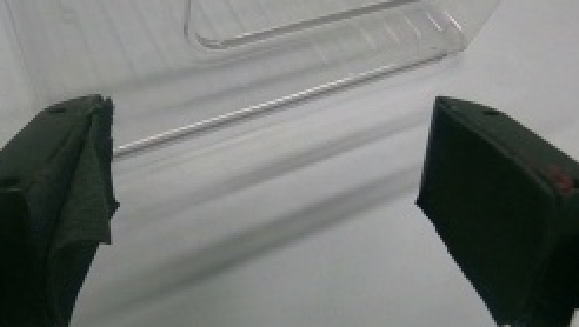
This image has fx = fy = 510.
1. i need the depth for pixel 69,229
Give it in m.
roughly 0.081 m
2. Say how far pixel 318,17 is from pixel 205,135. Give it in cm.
roughly 7.0 cm
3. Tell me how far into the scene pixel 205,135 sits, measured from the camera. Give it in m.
roughly 0.157 m
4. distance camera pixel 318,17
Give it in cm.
roughly 19.4 cm
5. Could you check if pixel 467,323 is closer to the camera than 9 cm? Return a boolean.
false
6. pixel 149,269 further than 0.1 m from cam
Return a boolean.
true
